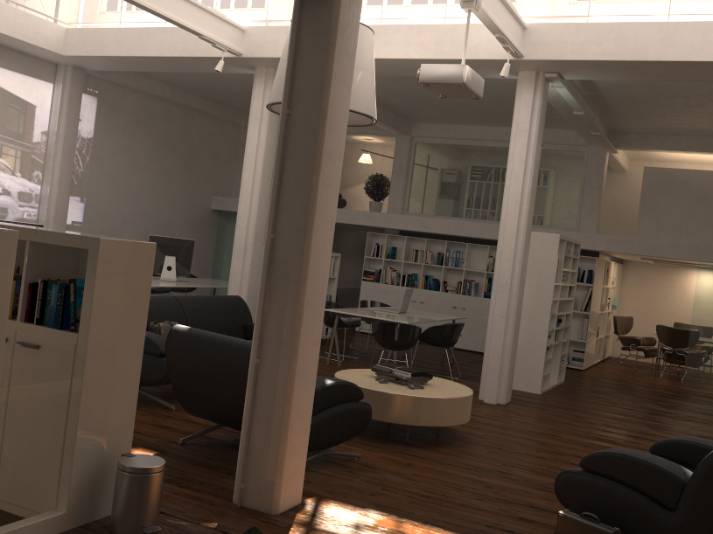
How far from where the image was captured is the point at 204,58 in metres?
13.5

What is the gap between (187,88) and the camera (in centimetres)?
1843

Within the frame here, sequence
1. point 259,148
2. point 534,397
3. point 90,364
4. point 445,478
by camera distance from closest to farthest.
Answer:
point 90,364
point 445,478
point 534,397
point 259,148

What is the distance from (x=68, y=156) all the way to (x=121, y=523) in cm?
1218

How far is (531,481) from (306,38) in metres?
4.66

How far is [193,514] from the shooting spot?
5.67 metres

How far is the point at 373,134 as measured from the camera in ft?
64.7

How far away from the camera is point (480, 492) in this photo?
6992 millimetres

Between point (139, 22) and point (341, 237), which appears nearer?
point (139, 22)

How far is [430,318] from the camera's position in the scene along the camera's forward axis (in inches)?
557

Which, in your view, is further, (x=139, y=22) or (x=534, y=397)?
(x=139, y=22)

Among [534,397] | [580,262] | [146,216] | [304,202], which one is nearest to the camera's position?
[304,202]

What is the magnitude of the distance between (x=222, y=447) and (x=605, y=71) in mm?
7447

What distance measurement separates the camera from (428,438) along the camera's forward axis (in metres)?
8.85

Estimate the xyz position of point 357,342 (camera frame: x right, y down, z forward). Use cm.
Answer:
(2, 166, 1720)

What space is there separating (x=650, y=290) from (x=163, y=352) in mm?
15276

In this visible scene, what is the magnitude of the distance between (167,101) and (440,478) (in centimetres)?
1390

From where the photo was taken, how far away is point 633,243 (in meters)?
15.9

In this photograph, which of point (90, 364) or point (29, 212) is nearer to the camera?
point (90, 364)

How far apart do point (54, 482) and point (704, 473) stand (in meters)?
4.26

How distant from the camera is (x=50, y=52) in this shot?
47.9 ft

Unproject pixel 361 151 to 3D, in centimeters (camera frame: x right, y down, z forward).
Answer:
(17, -361, 2420)

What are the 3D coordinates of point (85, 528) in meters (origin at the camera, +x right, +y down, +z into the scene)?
(-1.78, 1.72, 5.21)
